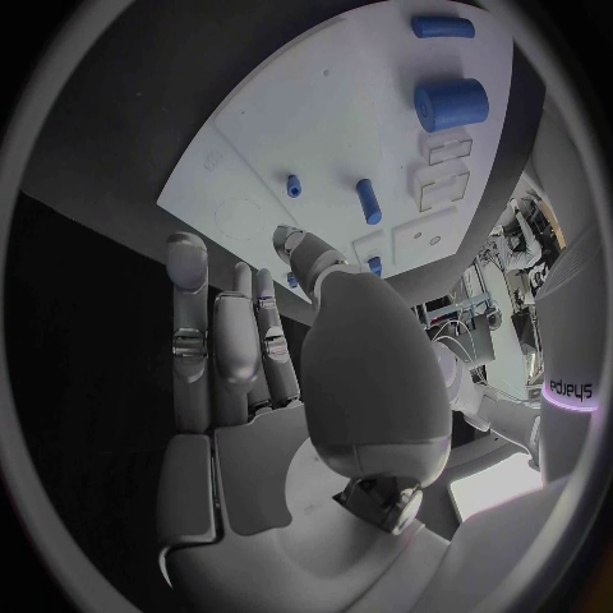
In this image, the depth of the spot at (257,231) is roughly 0.214 metres.
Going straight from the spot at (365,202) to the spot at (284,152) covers 0.083 metres.
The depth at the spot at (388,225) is 0.225 metres.
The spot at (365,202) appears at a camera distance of 0.145 metres.
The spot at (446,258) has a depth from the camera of 0.321 metres.
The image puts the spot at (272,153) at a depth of 0.120 metres.
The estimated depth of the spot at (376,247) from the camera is 0.263 metres.
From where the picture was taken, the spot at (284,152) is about 0.121 metres away.
